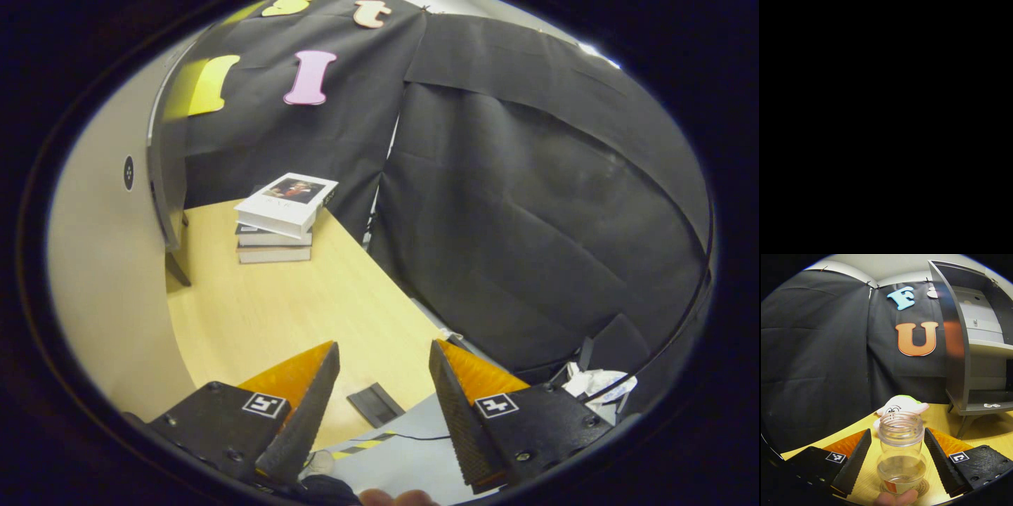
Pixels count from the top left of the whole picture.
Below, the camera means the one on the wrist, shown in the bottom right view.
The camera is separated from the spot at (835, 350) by 25.7 inches.
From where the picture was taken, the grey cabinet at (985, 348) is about 8.3 inches away.
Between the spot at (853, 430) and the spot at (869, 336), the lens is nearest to the spot at (853, 430).
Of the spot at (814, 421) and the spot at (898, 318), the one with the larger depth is the spot at (898, 318).
